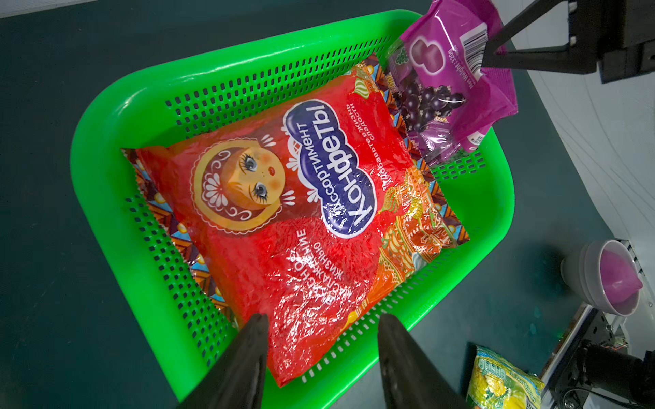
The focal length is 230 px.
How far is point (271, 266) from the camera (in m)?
0.169
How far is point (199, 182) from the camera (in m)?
0.169
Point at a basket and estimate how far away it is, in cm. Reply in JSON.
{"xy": [185, 97], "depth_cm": 18.8}
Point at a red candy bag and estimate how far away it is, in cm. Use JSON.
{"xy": [294, 193], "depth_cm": 18.2}
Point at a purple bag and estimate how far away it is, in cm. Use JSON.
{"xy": [453, 95], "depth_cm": 22.4}
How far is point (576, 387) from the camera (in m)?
0.376
